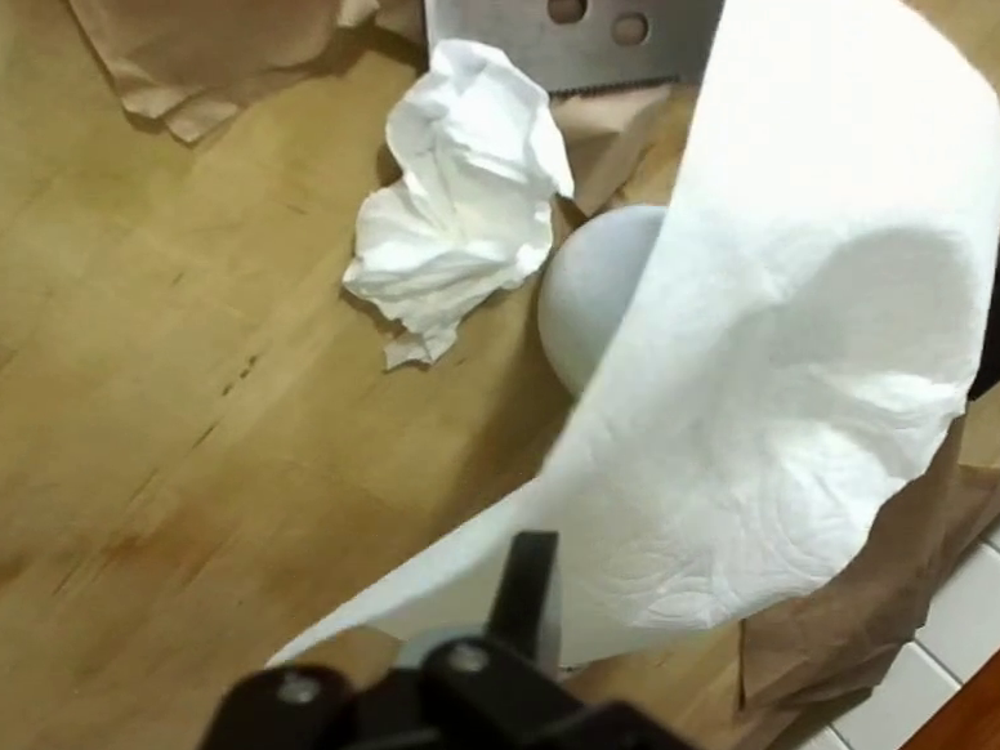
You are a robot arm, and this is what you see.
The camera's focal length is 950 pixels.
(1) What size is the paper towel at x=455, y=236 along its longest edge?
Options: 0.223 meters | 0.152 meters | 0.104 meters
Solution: 0.104 meters
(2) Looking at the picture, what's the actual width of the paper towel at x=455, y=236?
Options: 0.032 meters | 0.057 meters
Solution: 0.057 meters
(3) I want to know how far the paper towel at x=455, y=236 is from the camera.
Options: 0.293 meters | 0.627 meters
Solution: 0.293 meters
